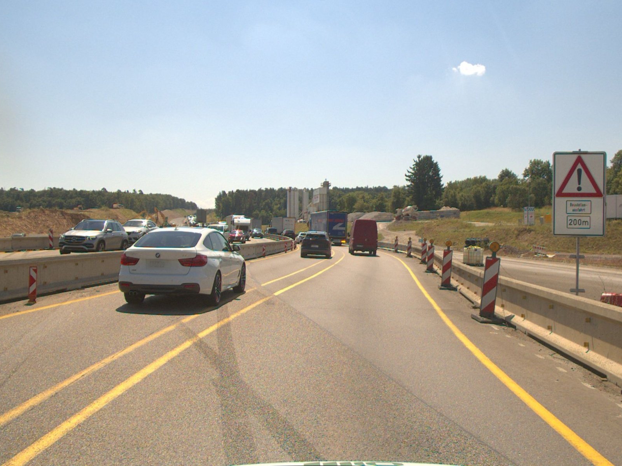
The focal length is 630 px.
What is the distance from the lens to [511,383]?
6.66m

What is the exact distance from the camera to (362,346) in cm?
850

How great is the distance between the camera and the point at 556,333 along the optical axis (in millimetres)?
9284

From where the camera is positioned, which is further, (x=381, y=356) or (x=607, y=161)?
(x=607, y=161)

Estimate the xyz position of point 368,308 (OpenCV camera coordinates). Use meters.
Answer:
(1.18, 1.49, 12.99)

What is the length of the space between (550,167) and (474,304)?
398 cm

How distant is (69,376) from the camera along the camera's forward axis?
6366mm

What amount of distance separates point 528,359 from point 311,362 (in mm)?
2903

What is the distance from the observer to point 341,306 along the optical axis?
13.0 meters

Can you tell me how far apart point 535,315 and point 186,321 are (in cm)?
579

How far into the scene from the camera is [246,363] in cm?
720

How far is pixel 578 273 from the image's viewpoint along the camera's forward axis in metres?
36.6

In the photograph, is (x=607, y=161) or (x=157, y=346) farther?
(x=607, y=161)

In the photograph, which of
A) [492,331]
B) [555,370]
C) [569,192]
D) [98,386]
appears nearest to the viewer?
[98,386]

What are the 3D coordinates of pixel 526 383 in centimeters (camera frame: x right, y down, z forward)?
(232, 155, 673)

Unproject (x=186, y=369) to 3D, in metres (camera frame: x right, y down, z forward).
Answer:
(-1.33, 1.39, 6.70)

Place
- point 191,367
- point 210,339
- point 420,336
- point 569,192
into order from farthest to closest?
point 569,192 > point 420,336 > point 210,339 > point 191,367

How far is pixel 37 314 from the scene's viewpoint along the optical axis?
1060 cm

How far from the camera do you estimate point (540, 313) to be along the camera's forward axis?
10.1 meters

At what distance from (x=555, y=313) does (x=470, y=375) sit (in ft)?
10.6

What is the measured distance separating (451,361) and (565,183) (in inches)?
373

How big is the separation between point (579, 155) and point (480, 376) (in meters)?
10.3

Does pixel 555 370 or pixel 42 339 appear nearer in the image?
pixel 555 370
